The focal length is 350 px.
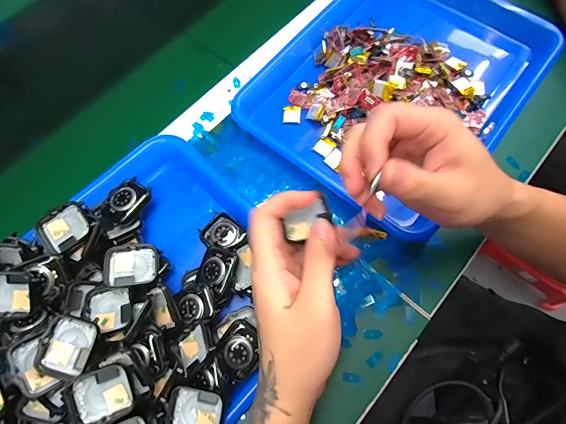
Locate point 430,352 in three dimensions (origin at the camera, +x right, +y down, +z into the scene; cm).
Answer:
(18.6, 17.7, 43.6)

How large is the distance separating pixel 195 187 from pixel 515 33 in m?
0.42

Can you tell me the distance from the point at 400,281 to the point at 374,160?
16.9 centimetres

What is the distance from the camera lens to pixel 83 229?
30.0 centimetres

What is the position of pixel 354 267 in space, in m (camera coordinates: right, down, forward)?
(0.069, 0.054, 0.334)

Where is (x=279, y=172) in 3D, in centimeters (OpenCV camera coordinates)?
(-0.4, -4.3, 37.4)

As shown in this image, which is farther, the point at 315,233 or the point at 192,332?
the point at 192,332

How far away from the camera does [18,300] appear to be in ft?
0.91

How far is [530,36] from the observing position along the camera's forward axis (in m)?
0.41

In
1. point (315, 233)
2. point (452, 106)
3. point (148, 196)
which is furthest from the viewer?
point (452, 106)

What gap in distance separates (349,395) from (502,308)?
0.30m

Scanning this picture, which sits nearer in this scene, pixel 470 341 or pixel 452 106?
pixel 452 106

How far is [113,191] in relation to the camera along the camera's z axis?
33.6 centimetres

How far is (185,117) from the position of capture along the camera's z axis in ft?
1.31

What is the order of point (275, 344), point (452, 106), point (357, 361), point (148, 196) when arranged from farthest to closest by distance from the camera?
point (452, 106) → point (148, 196) → point (357, 361) → point (275, 344)

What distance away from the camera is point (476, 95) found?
0.39 metres

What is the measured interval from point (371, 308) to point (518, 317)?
0.864 ft

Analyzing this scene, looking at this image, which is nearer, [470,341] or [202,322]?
[202,322]

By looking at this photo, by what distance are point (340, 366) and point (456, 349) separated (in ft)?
0.68

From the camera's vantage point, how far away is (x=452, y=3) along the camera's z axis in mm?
441

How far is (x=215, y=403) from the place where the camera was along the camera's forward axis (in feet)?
0.88

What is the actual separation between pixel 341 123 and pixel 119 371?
30.2cm

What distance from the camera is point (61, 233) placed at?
0.30 metres
